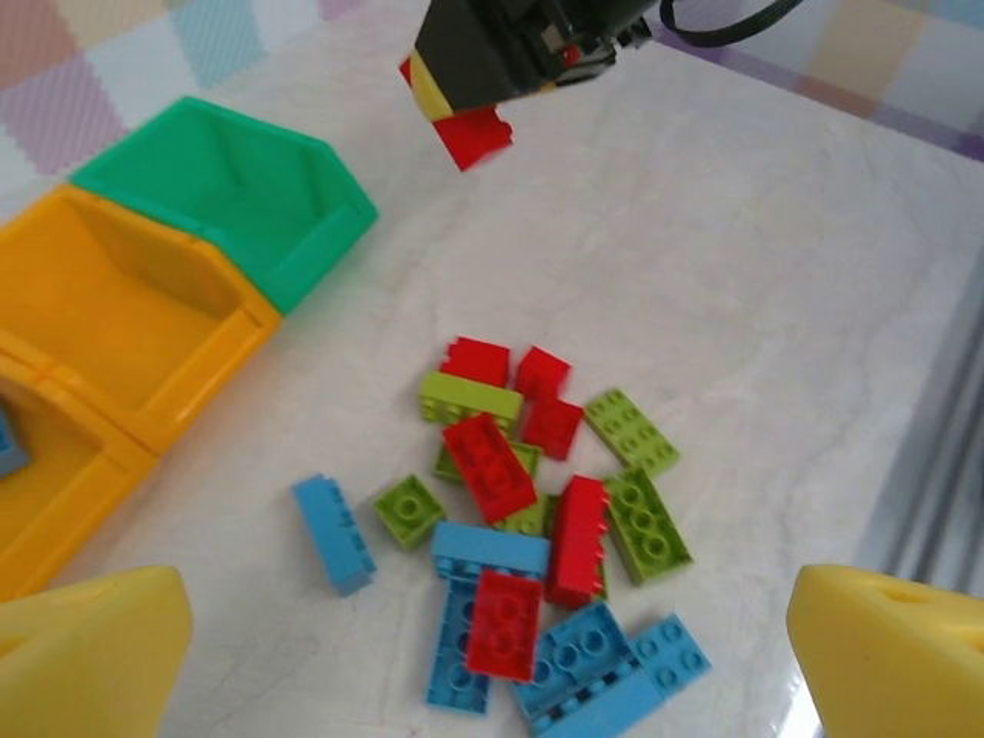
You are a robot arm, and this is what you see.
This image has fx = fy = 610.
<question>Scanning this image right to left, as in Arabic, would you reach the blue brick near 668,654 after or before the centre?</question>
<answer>before</answer>
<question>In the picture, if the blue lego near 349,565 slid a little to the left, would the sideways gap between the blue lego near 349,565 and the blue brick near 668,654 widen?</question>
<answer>yes</answer>
